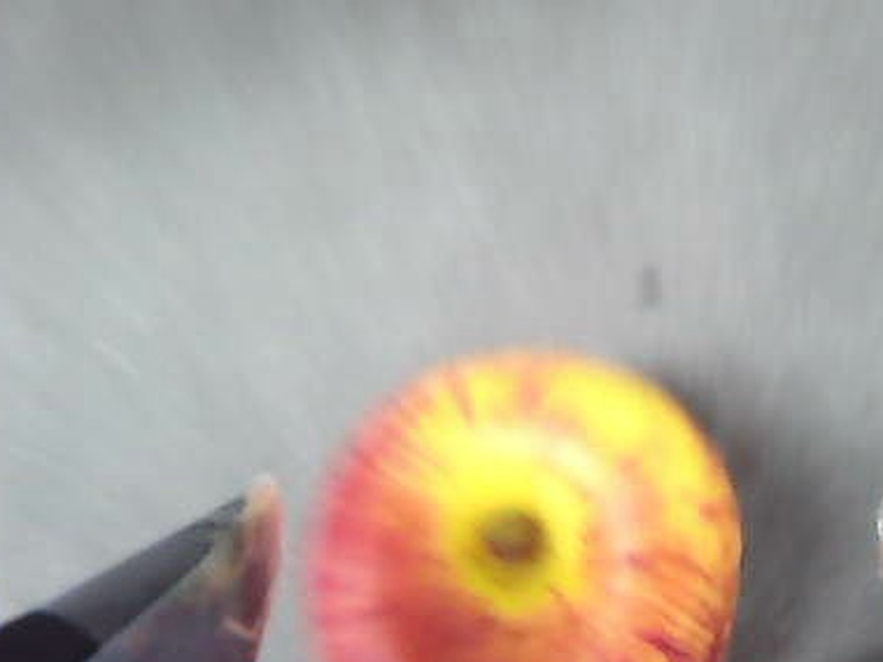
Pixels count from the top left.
Query: how far till the fingertips are even with the apple
Report lengths in cm. Number only.
Result: 1.7
Query: Operator here: in the gripper camera, should I jog up or down to aim at the apple?
Result: down
Query: The apple, left or right of the fingertips, and how much, in cm?
Result: 0.9 to the left
